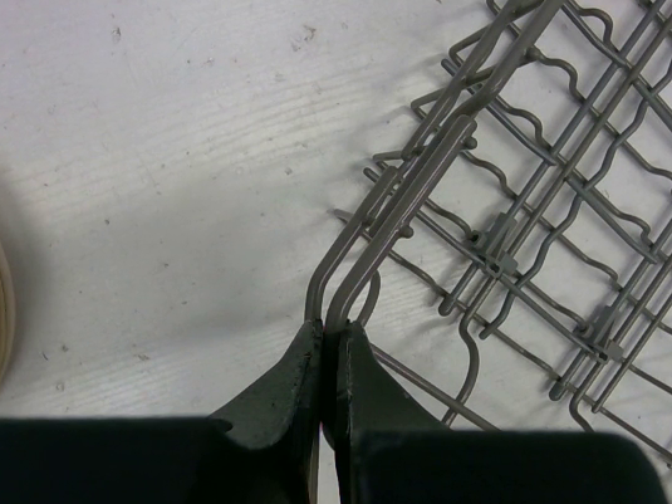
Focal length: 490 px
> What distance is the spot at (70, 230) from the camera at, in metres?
Around 0.198 metres.
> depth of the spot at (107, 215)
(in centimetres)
Estimated at 20.0 centimetres.
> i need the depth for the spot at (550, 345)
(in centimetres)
I'd say 25.1 centimetres.
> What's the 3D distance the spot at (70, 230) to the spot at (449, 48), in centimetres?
The distance is about 17.7 centimetres.
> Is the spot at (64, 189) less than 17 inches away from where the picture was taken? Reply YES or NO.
YES
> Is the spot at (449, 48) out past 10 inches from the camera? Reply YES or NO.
NO
